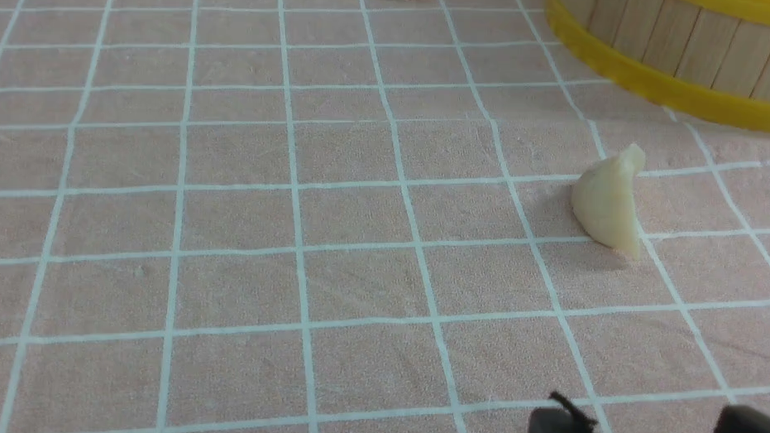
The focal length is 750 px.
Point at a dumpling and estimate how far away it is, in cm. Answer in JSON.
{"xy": [608, 204], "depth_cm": 32.1}
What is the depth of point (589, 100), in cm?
38.5
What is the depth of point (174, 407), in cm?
24.6
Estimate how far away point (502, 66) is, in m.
0.405
